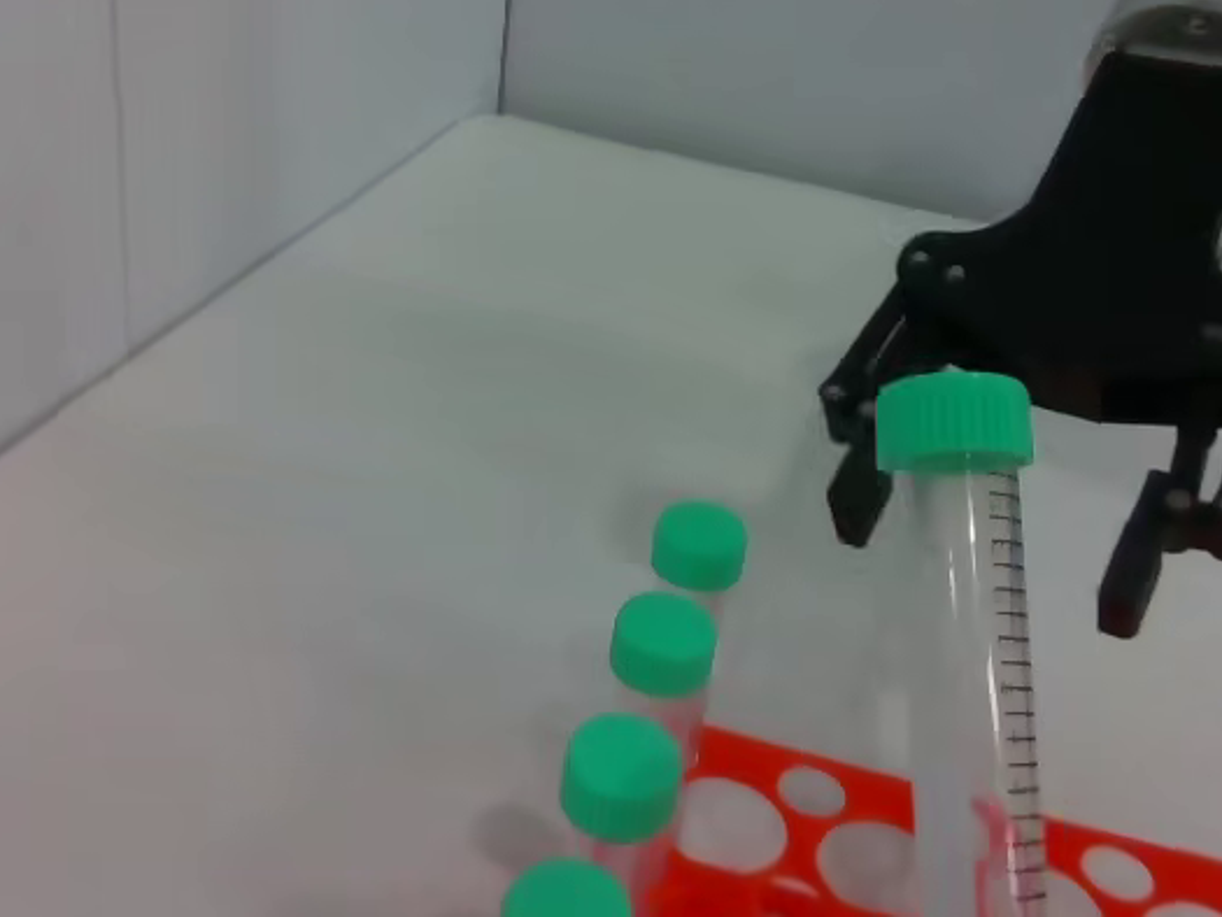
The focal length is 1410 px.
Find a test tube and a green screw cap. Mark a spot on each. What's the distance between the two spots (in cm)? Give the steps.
Test tube: pixel (662, 655), depth ≈ 27.8 cm
Green screw cap: pixel (620, 778), depth ≈ 24.7 cm
Offset across the image ≈ 1.7 cm
Depth offset = 27.8 - 24.7 = 3.1 cm
Distance = √(offset across the image² + depth offset²) = √(1.7² + 3.1²) = 3.5 cm
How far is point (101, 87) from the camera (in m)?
0.501
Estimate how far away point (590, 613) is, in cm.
46.9
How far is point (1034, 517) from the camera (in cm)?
55.8
